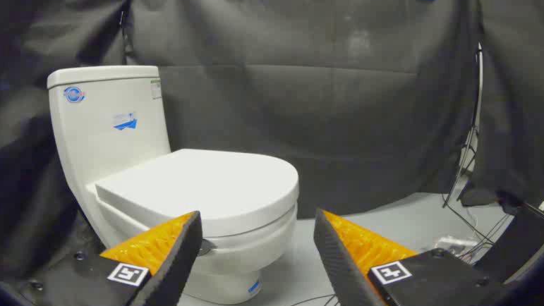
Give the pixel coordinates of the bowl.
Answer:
(236, 250)

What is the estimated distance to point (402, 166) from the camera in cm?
80.8

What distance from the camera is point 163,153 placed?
0.68m

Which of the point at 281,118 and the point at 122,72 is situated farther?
the point at 281,118

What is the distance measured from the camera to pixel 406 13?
1.791 feet

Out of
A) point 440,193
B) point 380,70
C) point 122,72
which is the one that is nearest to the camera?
point 122,72

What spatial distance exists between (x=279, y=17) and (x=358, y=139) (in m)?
0.53

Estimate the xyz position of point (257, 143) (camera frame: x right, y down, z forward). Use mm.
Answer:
(-48, -37, 790)

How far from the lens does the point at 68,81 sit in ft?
1.09

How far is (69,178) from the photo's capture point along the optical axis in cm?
39.6

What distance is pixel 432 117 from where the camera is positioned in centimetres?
71.6

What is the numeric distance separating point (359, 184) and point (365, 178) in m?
0.03

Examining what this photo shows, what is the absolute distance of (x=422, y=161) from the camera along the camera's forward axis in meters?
0.80

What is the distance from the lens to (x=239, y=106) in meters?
0.74

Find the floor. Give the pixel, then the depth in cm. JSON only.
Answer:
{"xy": [406, 223], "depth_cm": 79.5}

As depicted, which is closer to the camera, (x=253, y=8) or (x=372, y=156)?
(x=253, y=8)

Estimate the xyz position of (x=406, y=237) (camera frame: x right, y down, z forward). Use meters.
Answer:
(0.505, 0.383, 0.712)

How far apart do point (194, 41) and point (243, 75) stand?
21.6cm

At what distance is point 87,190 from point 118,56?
1.760 feet

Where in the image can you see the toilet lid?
(201, 182)
